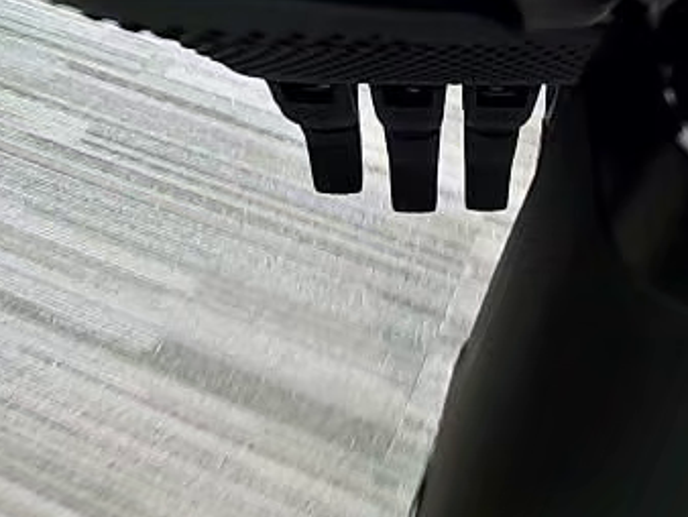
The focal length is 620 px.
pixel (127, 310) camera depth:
76.0 cm
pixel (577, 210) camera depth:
6.6 cm
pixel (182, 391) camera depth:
71.3 cm
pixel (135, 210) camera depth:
80.9 cm
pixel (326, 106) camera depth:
13.4 cm
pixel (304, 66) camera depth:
8.2 cm
